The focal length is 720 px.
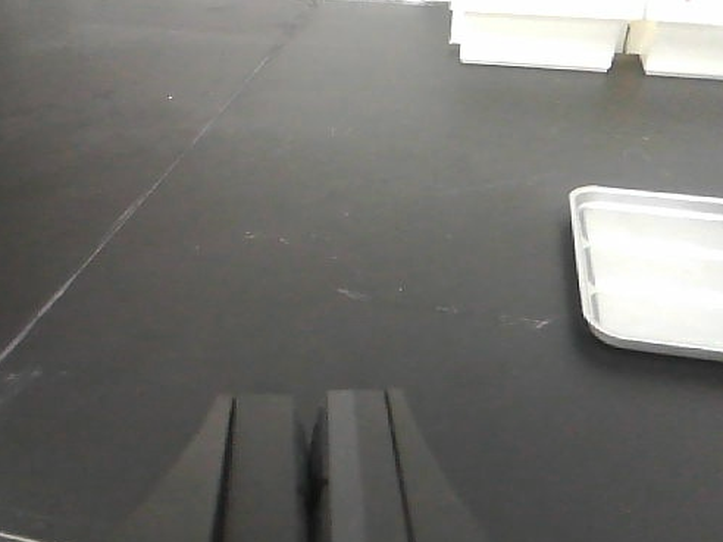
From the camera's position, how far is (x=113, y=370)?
0.331m

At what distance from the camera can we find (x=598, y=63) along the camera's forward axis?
0.654 metres

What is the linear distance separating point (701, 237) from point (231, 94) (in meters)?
0.376

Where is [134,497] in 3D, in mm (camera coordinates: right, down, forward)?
(-88, 87, 276)

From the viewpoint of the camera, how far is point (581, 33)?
63.5cm

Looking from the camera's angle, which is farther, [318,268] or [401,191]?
[401,191]

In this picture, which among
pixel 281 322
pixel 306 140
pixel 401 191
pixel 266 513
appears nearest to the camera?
pixel 266 513

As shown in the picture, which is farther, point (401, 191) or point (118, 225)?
point (401, 191)

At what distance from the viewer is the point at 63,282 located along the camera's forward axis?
1.261ft

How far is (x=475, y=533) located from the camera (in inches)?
3.22

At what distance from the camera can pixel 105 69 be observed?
650 mm

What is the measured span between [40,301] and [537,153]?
345 mm

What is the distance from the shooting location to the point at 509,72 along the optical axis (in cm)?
65.6

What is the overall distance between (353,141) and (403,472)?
0.459m

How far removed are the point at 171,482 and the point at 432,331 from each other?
278 mm

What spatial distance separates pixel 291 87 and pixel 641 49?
0.314 metres

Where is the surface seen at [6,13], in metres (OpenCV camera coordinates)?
(-0.399, -0.290, 0.787)

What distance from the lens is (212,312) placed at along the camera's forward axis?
368 mm

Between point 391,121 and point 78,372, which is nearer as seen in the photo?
point 78,372

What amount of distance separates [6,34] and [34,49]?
63 millimetres

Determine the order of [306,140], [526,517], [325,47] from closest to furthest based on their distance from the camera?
[526,517], [306,140], [325,47]

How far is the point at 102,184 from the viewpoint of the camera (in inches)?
18.64

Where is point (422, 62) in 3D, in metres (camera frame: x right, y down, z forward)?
(0.056, -0.194, 0.676)
